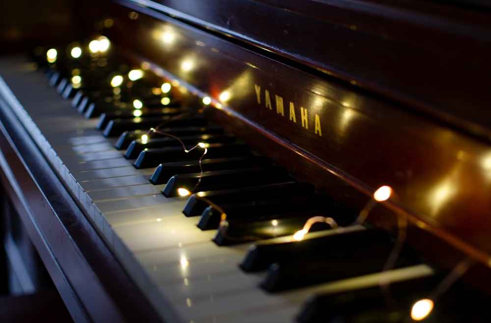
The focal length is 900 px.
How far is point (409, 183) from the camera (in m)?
0.45
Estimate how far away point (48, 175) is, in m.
0.58
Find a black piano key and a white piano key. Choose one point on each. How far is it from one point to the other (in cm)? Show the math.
Black piano key: pixel (333, 264), depth ≈ 42.6 cm
White piano key: pixel (132, 203), depth ≈ 50.7 cm
Difference across the image ≈ 10.8 cm
Depth difference = 50.7 − 42.6 = 8.1 cm
Distance = √(difference across the image² + depth difference²) = √(10.8² + 8.1²) = 13.5 cm
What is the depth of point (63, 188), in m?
0.56
